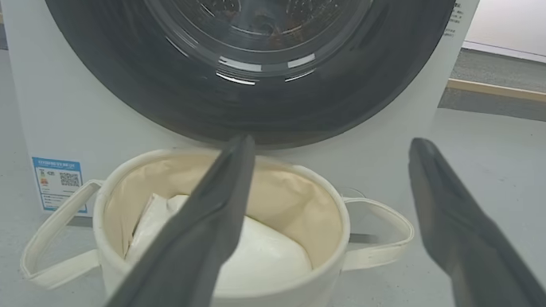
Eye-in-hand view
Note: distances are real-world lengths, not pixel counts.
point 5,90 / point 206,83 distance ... 0.780 m
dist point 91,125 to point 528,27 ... 1.672 m
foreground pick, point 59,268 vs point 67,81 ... Point 59,268
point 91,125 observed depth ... 0.601 m
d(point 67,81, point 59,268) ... 0.242 m
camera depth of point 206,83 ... 0.532 m
